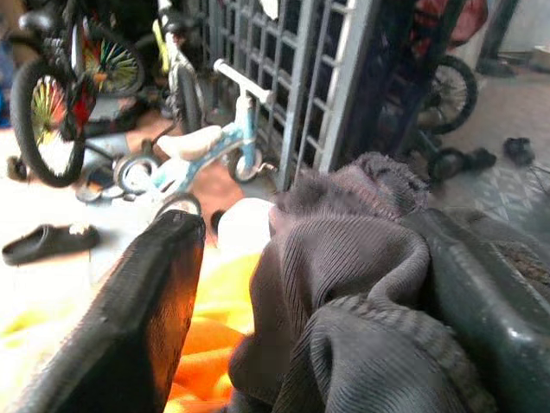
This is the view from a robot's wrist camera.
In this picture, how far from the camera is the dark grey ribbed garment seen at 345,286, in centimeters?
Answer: 8.6 cm
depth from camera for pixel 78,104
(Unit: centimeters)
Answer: 130.5 cm
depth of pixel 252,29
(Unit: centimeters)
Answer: 135.2 cm
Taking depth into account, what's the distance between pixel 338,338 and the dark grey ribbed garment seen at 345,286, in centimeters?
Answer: 2.0 cm
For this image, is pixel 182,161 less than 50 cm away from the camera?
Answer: no
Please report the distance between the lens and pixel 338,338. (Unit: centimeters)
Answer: 6.8 cm
